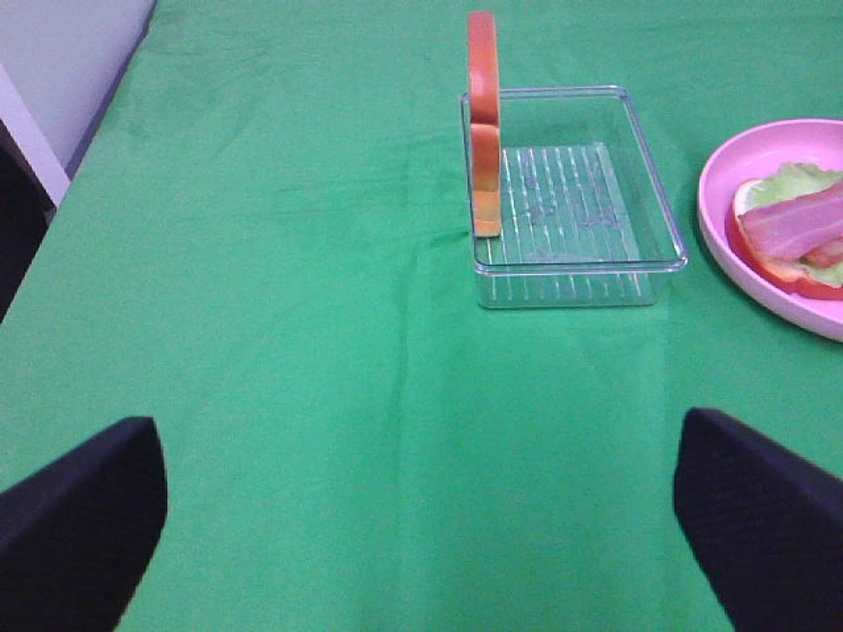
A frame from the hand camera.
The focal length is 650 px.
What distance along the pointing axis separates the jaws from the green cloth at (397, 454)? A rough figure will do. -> 22 centimeters
